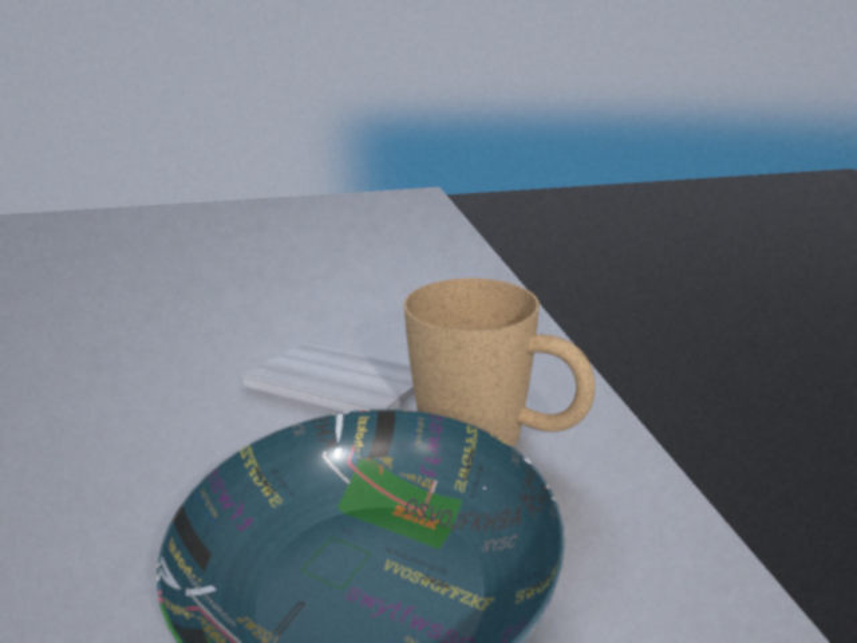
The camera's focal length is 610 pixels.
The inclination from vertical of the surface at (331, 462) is 39°.
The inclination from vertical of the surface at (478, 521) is 49°.
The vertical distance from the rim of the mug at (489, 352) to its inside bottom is 0.080 metres.
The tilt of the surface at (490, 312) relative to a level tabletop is 87°.
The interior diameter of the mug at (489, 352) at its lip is 0.071 metres.
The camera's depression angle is 25°.
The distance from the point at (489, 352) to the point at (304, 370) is 0.167 metres.
